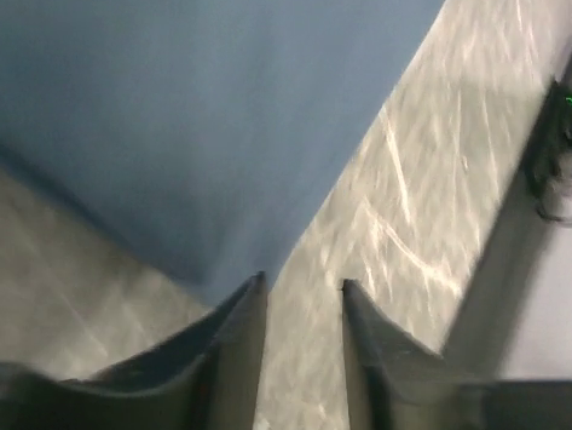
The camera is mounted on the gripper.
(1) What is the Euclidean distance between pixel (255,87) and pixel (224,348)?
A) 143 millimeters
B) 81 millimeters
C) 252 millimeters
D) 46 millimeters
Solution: A)
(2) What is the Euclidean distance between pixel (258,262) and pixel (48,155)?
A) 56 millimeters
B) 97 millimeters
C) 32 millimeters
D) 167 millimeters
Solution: B)
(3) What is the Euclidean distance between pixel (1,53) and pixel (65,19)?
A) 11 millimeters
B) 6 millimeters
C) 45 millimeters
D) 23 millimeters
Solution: D)
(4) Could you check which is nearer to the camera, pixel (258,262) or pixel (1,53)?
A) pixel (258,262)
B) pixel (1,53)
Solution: B)
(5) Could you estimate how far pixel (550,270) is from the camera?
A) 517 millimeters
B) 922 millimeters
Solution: A)
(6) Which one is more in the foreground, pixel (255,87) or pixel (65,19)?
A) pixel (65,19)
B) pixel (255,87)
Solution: A)
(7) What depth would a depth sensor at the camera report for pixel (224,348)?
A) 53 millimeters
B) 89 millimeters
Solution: B)
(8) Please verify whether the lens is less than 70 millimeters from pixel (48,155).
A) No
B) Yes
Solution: A)
